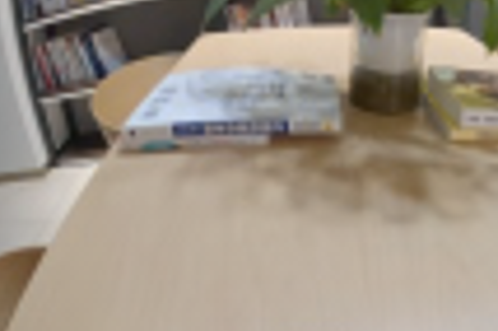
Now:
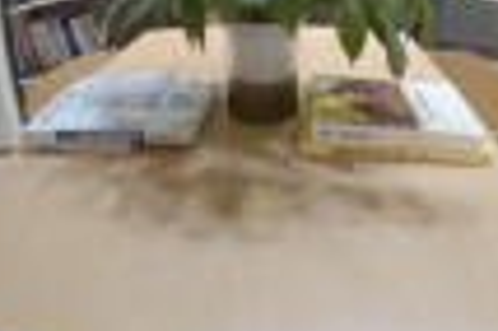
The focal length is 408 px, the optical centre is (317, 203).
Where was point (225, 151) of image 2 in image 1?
[375, 140]
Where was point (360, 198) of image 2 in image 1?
out of view
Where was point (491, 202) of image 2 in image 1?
out of view
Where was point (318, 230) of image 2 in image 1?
out of view
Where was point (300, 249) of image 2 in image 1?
out of view
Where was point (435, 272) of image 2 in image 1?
out of view
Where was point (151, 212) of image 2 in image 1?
[334, 201]
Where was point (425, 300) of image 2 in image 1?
out of view
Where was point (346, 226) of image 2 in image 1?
out of view
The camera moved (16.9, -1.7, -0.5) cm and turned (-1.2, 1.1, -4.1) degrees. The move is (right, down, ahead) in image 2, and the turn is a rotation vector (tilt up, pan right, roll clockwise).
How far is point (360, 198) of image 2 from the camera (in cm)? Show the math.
Same point in image 1: out of view, so can't triangulate
Estimated depth ≈ 40.4 cm
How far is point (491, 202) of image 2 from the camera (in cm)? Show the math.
Same point in image 1: out of view, so can't triangulate
Estimated depth ≈ 40.8 cm
